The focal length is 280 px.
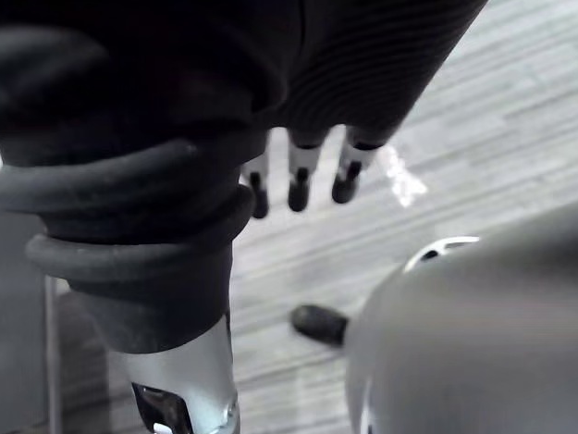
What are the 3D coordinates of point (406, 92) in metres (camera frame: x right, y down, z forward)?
(0.035, -0.037, 0.087)

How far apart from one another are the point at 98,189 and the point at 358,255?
501mm

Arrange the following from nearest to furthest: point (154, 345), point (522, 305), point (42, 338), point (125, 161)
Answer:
1. point (125, 161)
2. point (154, 345)
3. point (522, 305)
4. point (42, 338)

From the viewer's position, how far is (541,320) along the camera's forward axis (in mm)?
109

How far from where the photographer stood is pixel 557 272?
0.114 meters

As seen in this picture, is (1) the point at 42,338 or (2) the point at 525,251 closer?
(2) the point at 525,251

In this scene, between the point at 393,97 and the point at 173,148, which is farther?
the point at 393,97

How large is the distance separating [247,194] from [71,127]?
4.0cm

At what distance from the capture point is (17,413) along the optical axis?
38.2 cm

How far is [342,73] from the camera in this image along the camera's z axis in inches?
3.04

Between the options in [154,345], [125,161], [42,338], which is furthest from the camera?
[42,338]

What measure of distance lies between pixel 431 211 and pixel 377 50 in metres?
0.512

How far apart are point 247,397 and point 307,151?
504mm

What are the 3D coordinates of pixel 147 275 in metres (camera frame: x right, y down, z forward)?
(-0.032, 0.013, 0.062)

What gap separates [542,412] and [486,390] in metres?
0.020

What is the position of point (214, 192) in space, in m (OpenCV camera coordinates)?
(-0.017, -0.006, 0.064)

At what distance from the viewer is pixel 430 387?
0.137 metres

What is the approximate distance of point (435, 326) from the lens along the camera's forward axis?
148 mm

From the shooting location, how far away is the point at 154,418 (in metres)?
0.088

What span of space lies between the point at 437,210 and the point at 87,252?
0.561 metres

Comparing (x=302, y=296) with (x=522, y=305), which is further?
(x=302, y=296)

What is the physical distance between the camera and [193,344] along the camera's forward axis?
0.274 ft

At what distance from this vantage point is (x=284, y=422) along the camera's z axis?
465 mm
